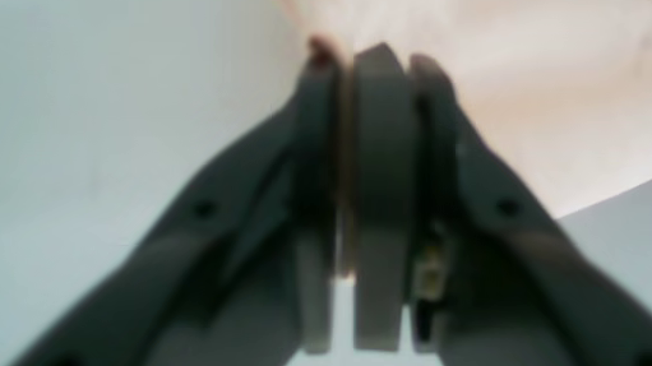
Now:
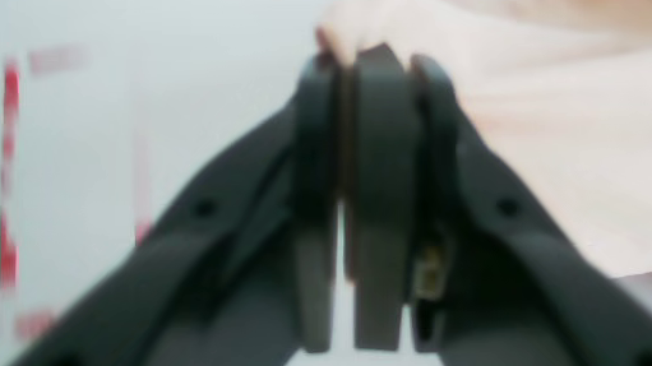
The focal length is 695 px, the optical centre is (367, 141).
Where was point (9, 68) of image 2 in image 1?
out of view
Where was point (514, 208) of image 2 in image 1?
on the gripper
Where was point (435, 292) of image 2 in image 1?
on the gripper
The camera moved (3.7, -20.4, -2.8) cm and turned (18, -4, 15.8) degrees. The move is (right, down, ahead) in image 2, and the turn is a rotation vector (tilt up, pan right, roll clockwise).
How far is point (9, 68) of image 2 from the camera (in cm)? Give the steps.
Match in image 1: out of view, so can't triangulate
Depth by eye: about 42.2 cm
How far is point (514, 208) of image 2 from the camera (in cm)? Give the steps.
Match in image 1: it moves with the camera, so can't triangulate
Depth by eye: about 8.8 cm
